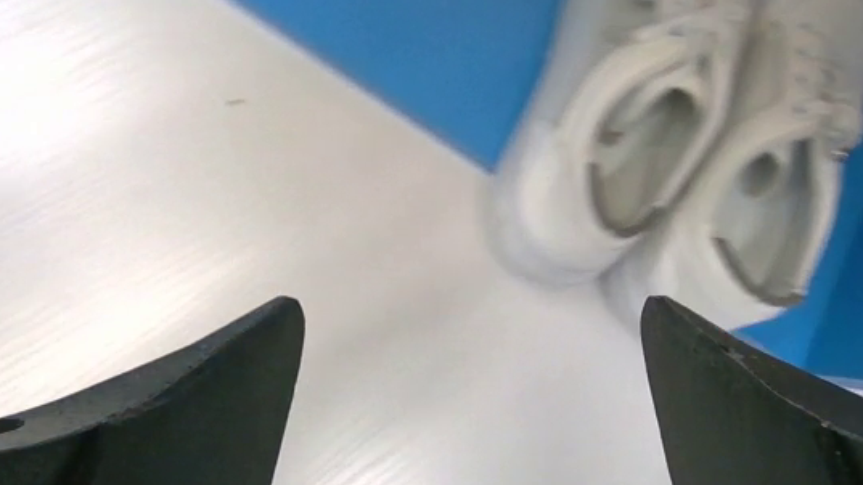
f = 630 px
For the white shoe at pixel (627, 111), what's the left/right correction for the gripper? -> 6.6 cm to the right.
